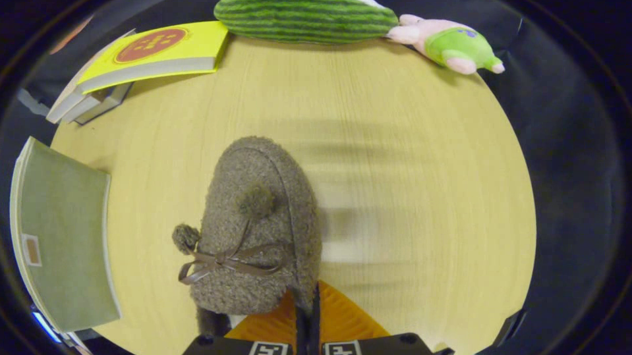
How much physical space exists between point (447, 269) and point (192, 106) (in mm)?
407

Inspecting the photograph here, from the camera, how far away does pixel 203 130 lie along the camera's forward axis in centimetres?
22.9

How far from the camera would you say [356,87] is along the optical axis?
269mm

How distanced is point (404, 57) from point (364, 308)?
0.46 m

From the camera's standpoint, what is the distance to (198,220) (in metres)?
0.19

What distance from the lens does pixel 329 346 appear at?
0.06 meters

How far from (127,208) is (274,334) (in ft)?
0.85

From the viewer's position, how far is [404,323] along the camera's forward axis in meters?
0.16

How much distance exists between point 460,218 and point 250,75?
0.36 meters

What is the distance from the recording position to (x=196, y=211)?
0.20 meters

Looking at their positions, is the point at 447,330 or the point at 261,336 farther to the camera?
the point at 447,330

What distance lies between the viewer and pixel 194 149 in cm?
22.0

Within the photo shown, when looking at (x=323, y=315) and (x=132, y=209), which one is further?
(x=132, y=209)

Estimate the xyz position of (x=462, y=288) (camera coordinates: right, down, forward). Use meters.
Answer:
(0.190, 0.153, 0.182)

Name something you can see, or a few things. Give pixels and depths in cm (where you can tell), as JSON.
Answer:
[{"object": "fuzzy brown shoe", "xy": [256, 230], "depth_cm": 11.1}, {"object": "green book", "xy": [65, 243]}, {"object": "thin brown bow", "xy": [227, 264]}, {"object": "yellow book", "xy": [161, 52]}, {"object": "pink plush toy", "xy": [447, 42]}, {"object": "striped green watermelon-patterned cushion", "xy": [306, 14]}]

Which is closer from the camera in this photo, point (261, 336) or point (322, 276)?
point (261, 336)

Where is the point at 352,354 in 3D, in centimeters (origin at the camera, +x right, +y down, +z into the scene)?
(1.5, 7.2, 4.9)

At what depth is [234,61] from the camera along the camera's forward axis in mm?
281
